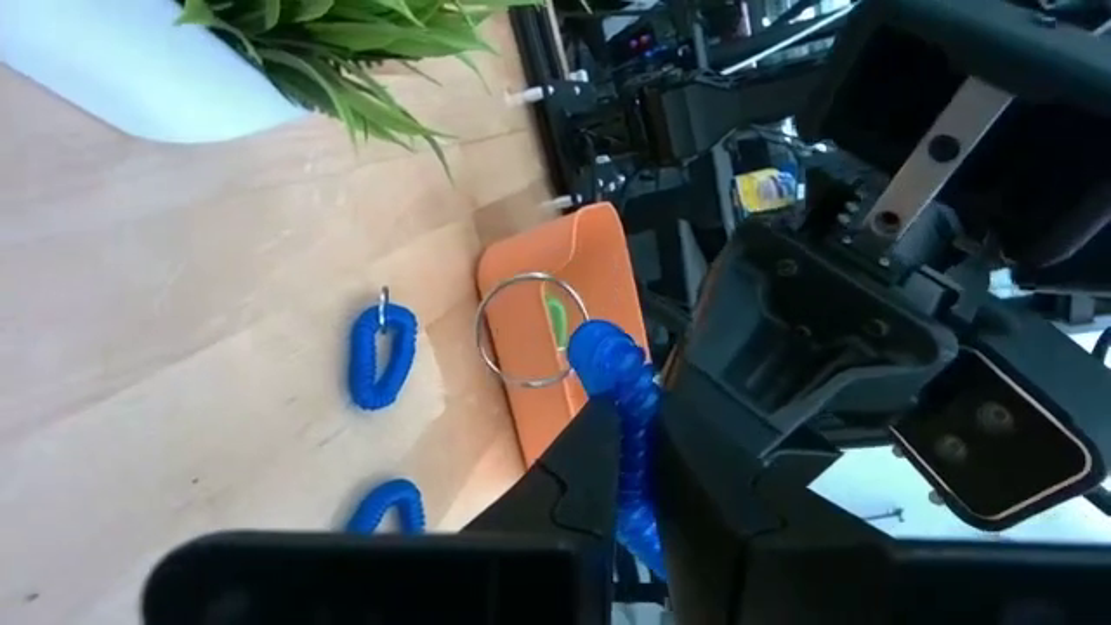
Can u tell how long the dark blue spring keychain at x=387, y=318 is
0.062 meters
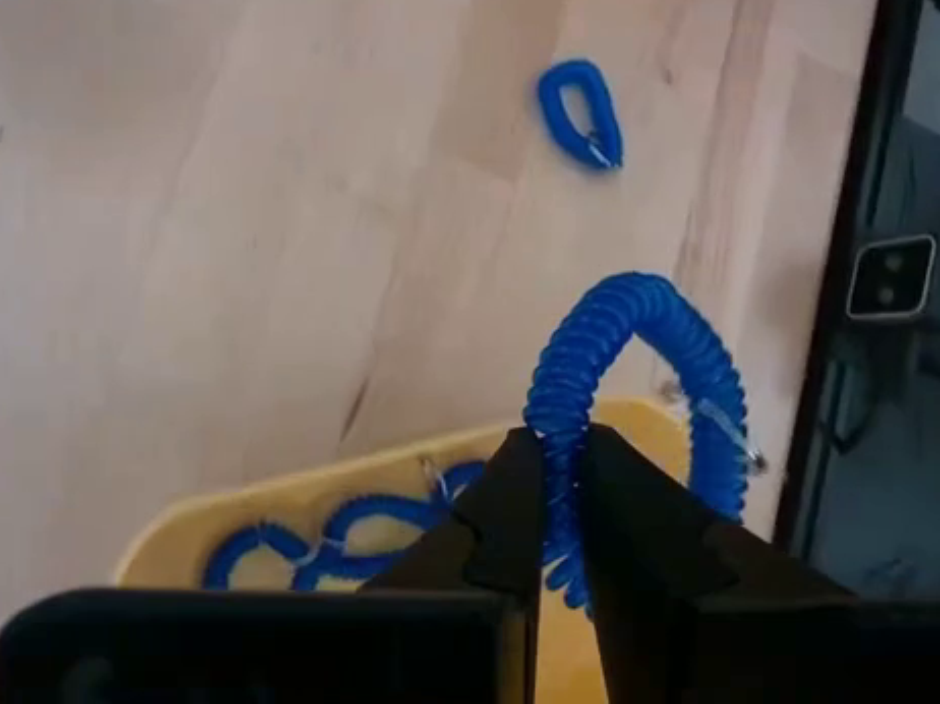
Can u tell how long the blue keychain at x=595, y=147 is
0.054 meters
